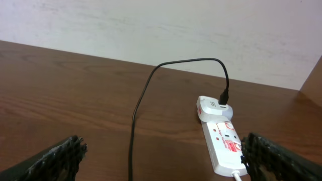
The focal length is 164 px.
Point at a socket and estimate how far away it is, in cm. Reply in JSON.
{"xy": [221, 142], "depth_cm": 29.8}
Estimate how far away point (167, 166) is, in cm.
26.6
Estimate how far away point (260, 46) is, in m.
0.58
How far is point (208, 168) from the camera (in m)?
0.27
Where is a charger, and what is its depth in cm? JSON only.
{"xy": [137, 107], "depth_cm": 37.3}
